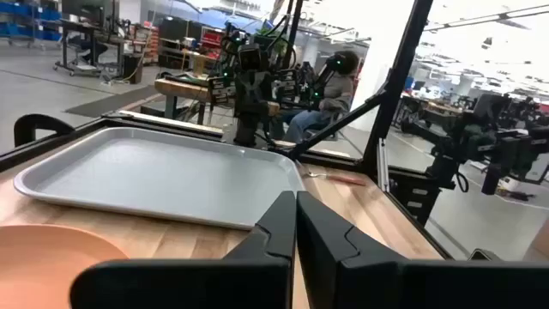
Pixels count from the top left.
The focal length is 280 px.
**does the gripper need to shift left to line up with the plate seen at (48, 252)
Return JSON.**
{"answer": true}

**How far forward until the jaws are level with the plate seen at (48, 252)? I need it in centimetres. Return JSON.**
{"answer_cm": 13.8}

